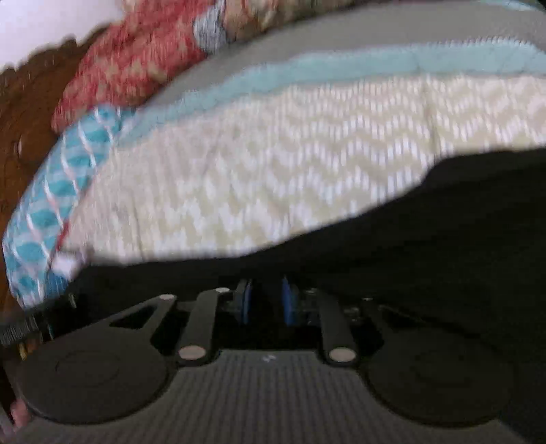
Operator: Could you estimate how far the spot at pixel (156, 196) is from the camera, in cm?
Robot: 34.5 cm
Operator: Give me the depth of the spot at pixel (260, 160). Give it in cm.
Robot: 29.2 cm
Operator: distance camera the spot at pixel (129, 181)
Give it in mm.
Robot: 454 mm
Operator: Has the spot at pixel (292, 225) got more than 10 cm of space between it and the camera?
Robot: yes
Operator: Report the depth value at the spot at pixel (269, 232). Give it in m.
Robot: 0.234 m
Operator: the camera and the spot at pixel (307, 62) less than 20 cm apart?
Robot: no
